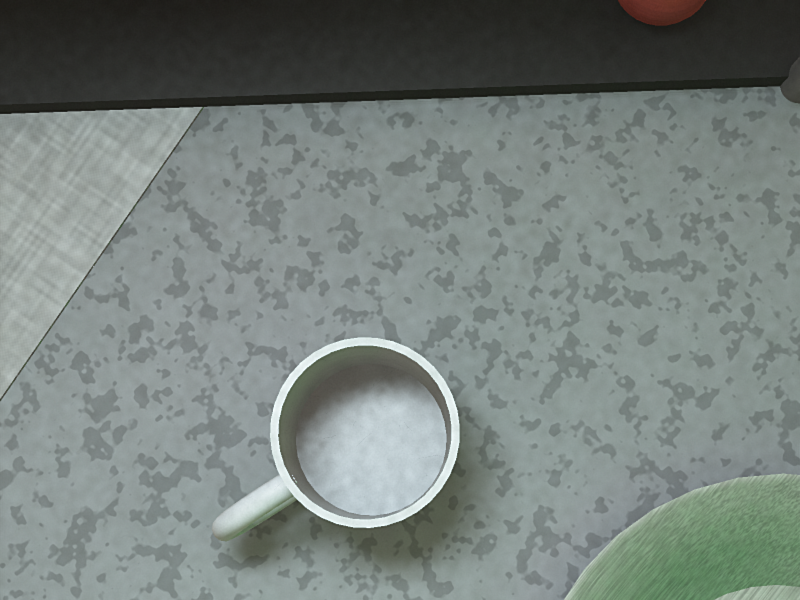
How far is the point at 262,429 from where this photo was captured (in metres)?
0.56

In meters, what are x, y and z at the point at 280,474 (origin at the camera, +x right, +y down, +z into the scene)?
(-0.044, 0.065, 0.483)

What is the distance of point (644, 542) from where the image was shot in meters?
0.54

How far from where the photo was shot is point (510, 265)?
1.880 ft

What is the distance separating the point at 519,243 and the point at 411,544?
0.14m

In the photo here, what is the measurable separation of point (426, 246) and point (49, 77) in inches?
7.11

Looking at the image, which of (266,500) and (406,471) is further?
(406,471)

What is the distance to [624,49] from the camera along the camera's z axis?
569 millimetres

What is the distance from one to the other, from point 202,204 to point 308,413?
0.10 metres

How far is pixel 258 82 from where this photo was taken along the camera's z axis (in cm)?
56.9

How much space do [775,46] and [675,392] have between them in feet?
0.52

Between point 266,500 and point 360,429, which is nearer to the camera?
point 266,500

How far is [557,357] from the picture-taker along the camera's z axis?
22.32 inches

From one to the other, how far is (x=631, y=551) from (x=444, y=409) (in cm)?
9.9

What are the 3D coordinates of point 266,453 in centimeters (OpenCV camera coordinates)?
(-5.8, 6.6, 56.2)

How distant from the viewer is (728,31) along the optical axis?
570 millimetres

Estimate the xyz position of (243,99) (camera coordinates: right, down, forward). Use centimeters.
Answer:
(-6.9, -8.8, 57.3)

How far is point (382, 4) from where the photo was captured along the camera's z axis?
573 millimetres

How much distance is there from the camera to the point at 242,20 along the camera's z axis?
1.880ft

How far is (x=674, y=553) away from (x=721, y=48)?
0.22 meters
